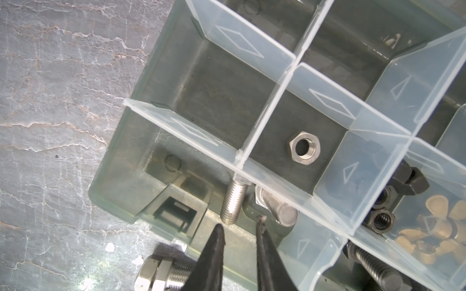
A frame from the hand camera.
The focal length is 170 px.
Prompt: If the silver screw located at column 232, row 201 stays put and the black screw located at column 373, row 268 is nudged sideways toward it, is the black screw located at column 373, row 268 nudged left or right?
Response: left

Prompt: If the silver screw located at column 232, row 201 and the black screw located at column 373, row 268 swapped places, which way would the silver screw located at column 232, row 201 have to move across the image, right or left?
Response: right

